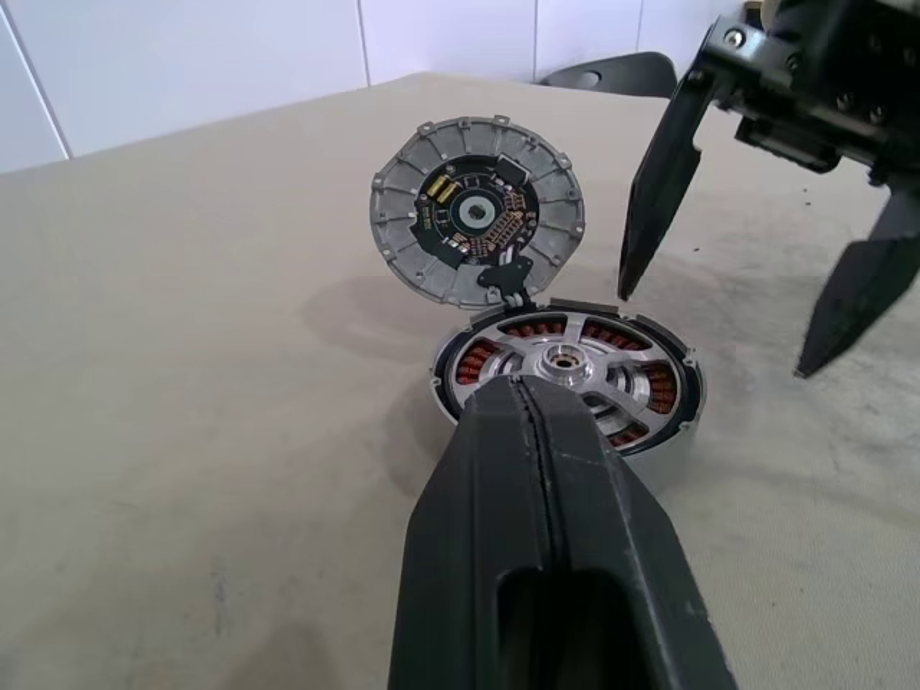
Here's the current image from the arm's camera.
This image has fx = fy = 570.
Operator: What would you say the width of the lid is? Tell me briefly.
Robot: 0.077 metres or so.
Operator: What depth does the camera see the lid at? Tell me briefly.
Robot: I'd say 0.223 metres.
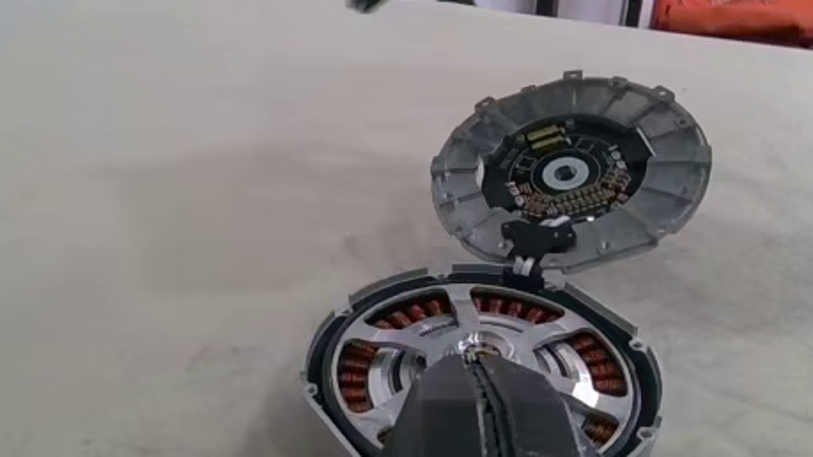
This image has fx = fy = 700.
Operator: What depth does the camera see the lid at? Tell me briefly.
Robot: I'd say 0.240 metres.
